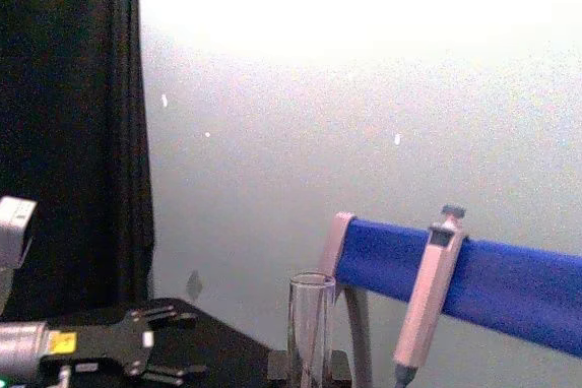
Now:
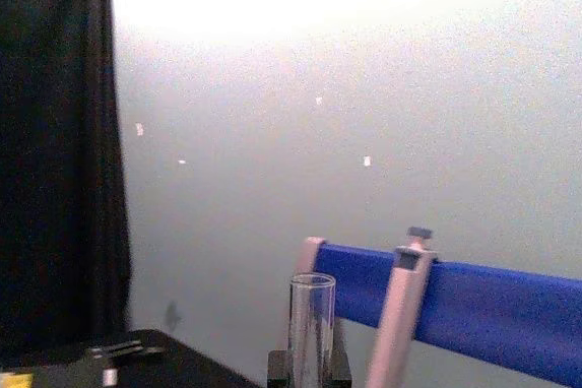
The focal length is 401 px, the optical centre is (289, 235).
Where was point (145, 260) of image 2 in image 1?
[169, 231]
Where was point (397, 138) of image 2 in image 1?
[428, 117]
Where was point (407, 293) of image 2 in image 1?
[438, 269]
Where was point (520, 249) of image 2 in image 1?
[546, 228]
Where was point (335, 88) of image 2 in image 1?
[366, 65]
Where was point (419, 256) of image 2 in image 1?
[452, 234]
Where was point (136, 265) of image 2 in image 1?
[160, 235]
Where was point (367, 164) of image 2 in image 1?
[396, 141]
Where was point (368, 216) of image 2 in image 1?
[395, 193]
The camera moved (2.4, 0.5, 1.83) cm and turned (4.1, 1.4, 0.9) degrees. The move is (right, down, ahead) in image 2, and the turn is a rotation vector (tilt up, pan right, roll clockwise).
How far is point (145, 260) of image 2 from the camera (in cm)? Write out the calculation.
Match in image 1: (169, 231)
Lens distortion: small
With the camera's turn undone = (169, 231) rotated by (-4.1, -1.4, -0.9) degrees = (158, 262)
Parallax in x = 158 - 145 = 13 px
Pixels from centre = 158 - 289 = -131 px
Depth = (focal length × move right - pixels from centre × move ahead) / parallax = (401 × 2.4 - (-131) × 1.83) / 13 = (962.4 - (-239.73)) / 13 = 1202.13 / 13 = 92.5 cm
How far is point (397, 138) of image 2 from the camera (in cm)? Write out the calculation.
Match in image 1: (428, 117)
Lens distortion: small
With the camera's turn undone = (428, 117) rotated by (-4.1, -1.4, -0.9) degrees = (413, 146)
Parallax in x = 413 - 397 = 16 px
Pixels from centre = 413 - 289 = 124 px
Depth = (focal length × move right - pixels from centre × move ahead) / parallax = (401 × 2.4 - 124 × 1.83) / 16 = (962.4 - 226.92) / 16 = 735.48 / 16 = 46.0 cm
